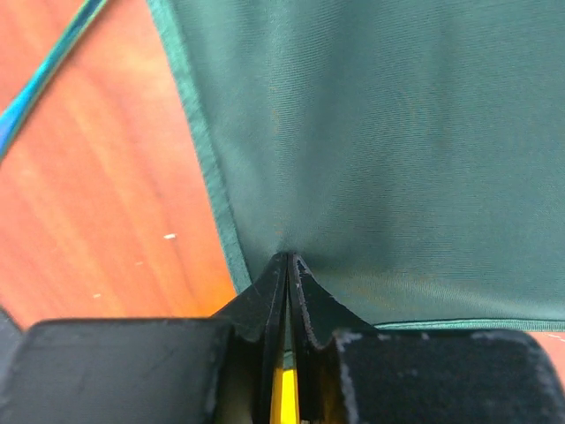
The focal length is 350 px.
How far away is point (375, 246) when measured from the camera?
13.8 centimetres

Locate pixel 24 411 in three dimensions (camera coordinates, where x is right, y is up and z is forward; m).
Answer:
(-0.022, -0.016, 0.029)

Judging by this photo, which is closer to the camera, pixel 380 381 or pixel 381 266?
pixel 380 381

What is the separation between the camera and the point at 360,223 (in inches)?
5.30

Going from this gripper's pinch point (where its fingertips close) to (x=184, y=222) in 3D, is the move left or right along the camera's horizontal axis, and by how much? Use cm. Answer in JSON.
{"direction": "left", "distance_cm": 4.5}

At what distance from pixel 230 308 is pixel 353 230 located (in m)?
0.07

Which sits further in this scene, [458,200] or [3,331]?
[3,331]

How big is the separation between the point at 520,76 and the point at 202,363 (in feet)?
0.36

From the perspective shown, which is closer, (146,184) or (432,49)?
(432,49)

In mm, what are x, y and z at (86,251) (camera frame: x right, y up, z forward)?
(-106, -18, 181)

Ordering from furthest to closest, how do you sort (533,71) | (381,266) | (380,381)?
(381,266), (533,71), (380,381)

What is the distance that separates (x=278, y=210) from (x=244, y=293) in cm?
4.9

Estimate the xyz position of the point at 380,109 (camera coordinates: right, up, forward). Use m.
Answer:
(0.029, 0.035, 0.111)

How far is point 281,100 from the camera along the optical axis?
0.379ft

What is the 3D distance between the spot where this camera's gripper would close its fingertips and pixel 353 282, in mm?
31

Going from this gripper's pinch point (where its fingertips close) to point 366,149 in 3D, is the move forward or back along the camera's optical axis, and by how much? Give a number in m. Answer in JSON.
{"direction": "back", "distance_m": 0.031}

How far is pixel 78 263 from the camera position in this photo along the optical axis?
0.19 meters

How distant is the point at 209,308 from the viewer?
0.609 feet

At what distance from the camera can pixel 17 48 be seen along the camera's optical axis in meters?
0.12

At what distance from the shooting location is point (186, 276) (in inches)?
6.85

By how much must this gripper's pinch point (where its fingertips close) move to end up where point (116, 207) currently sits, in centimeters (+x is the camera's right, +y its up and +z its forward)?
(-7.7, 2.3, 0.8)

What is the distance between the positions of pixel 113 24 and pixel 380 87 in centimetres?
8.8

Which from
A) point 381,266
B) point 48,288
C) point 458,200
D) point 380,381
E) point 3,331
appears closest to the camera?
point 380,381

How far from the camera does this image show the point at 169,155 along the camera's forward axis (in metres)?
0.14

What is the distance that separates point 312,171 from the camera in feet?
0.42

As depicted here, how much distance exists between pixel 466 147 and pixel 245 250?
9.6 centimetres

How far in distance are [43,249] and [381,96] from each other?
0.19m
